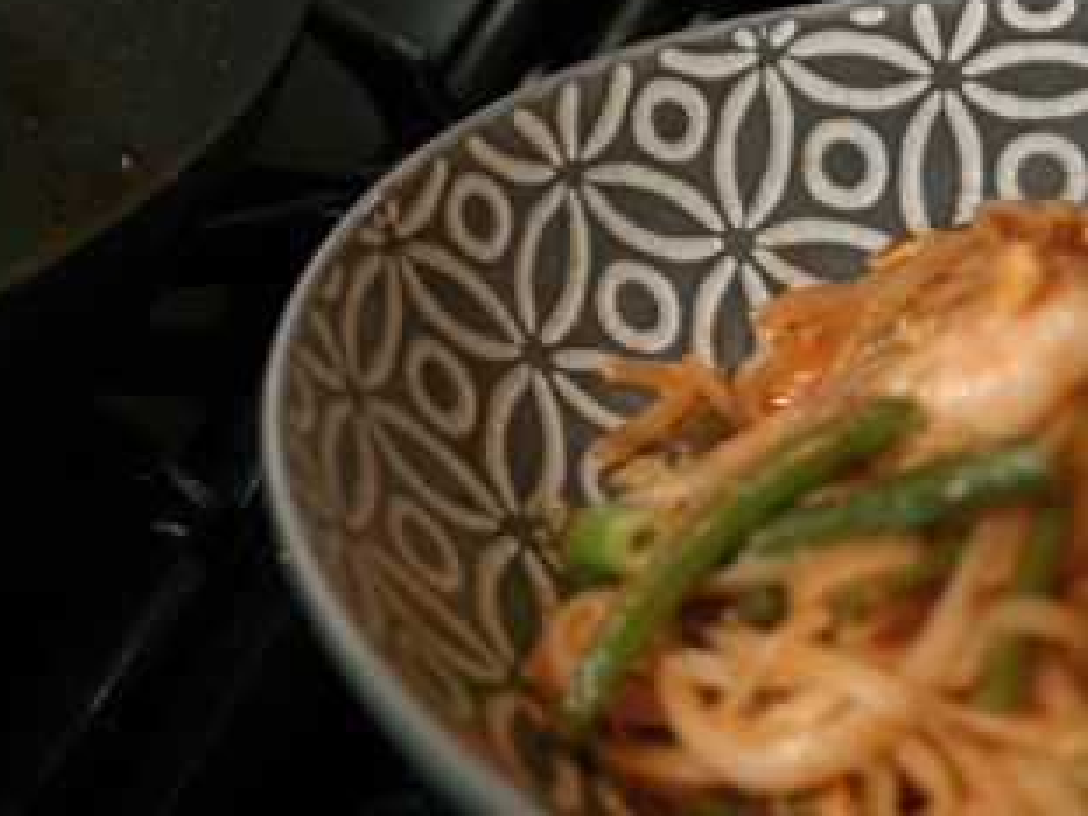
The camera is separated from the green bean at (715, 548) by 39.0 cm.
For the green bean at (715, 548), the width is 0.8 cm.
